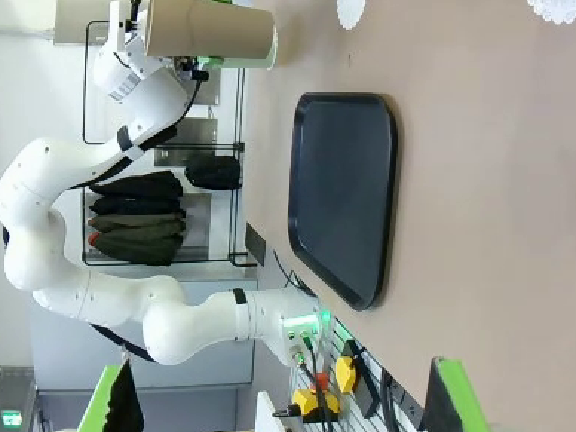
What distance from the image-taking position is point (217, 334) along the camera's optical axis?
3.657ft

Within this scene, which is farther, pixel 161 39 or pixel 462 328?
pixel 161 39

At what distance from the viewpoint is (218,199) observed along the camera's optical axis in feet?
15.881

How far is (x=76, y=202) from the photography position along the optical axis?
434.6 cm

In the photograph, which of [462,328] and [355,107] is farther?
[355,107]

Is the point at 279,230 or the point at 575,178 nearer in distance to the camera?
the point at 575,178

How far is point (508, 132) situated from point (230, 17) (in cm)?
40.6

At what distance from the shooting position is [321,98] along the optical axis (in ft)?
2.570

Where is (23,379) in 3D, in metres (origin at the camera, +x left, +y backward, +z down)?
(2.555, -4.577, 1.579)

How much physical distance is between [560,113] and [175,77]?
2.162 feet

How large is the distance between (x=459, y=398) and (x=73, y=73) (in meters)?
4.634

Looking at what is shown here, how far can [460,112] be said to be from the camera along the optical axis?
46.9 centimetres

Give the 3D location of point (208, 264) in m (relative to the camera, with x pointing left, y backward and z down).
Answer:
(0.707, -4.725, 0.437)

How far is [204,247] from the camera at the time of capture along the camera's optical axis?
4901 mm

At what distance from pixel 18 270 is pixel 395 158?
752mm

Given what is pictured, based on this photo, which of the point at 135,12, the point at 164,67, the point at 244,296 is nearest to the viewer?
the point at 135,12

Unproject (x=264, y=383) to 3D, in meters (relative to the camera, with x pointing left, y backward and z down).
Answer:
(0.187, -4.339, 1.405)

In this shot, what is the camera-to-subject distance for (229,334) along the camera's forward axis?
113.0 cm

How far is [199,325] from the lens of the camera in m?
1.086

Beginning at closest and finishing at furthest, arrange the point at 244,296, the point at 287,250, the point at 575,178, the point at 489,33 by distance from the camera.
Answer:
1. the point at 575,178
2. the point at 489,33
3. the point at 287,250
4. the point at 244,296

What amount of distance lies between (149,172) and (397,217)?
13.441 ft

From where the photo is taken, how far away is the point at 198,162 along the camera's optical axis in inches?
169.35

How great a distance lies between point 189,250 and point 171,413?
1657mm
